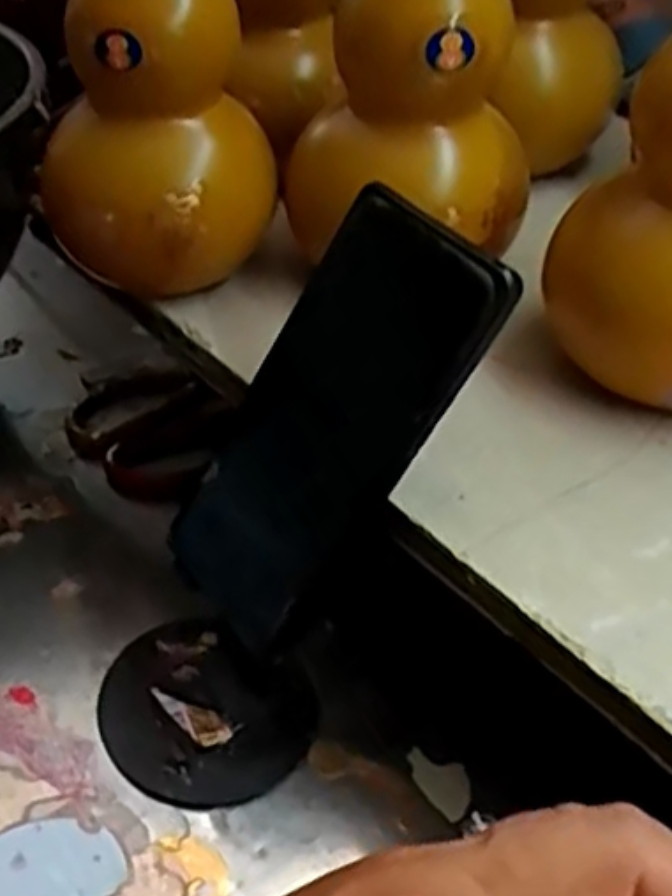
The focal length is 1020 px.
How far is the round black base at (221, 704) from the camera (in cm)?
43.9
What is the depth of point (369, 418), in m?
0.365
